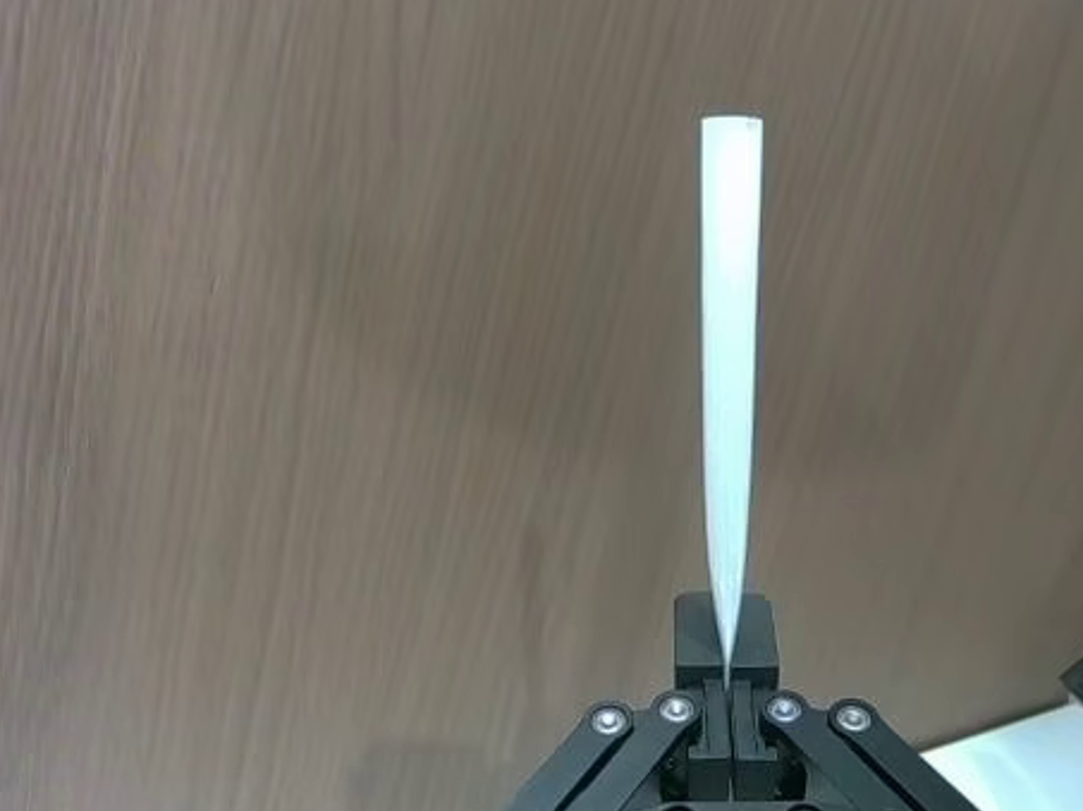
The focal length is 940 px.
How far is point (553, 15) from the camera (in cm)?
30.6
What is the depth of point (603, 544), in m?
0.396
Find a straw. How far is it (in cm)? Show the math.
Position in the image: (730, 364)
Edges: (731, 116), (731, 656)
Apparent size = 656 - 116 = 540 px
Actual size: about 9.1 cm
Distance from the camera = focal length * actual size / apparent size = 940 * 9.1 / 540 = 15.8 cm
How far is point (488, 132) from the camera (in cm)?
30.5
